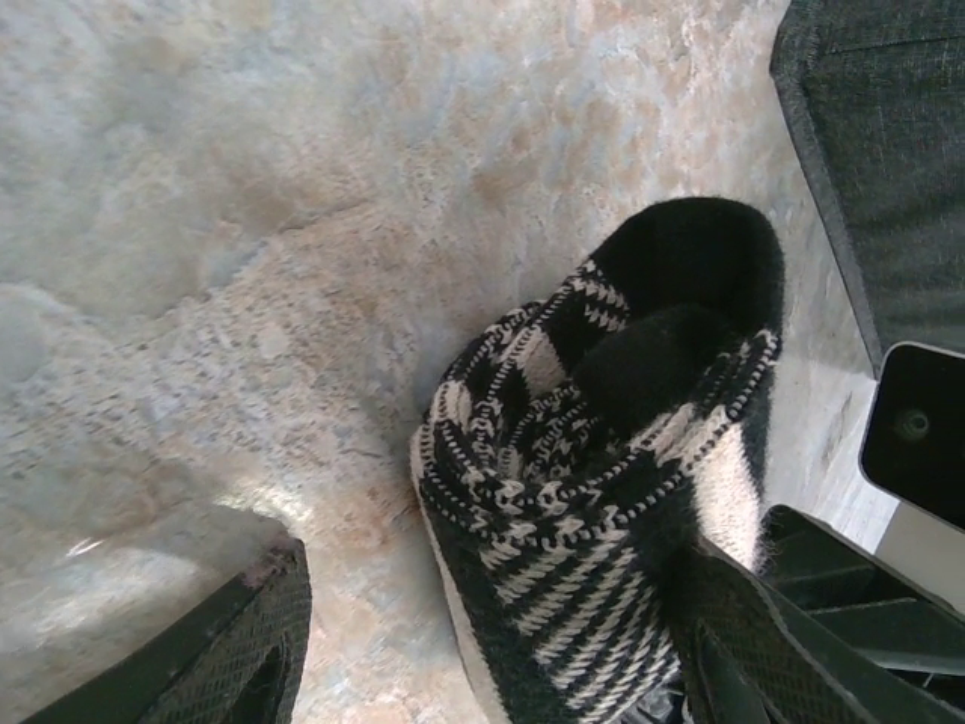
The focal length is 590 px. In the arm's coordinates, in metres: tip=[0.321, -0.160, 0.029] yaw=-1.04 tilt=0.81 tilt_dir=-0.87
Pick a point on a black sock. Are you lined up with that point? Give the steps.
Black sock: at (603, 483)
Spot straight below the gripper: (489, 568)
Offset right in the picture ≈ 0.005 m
Offset up in the picture ≈ 0.021 m
Picture right, in the arm's axes = (cos(yaw), sin(yaw)) = (cos(-1.04), sin(-1.04)) = (0.506, -0.862)
Picture up, in the arm's axes = (-sin(yaw), cos(yaw)) = (0.862, 0.506)
Move = offset right × picture right + offset up × picture up = 0.005 × (0.506, -0.862) + 0.021 × (0.862, 0.506) = (0.021, 0.006) m
Target = tip + move = (0.321, -0.160) + (0.021, 0.006) = (0.342, -0.154) m
Distance to move = √(0.021² + 0.006²) = 0.022 m
Lined up (within 0.02 m)? 0.022 ≥ 0.02, so no
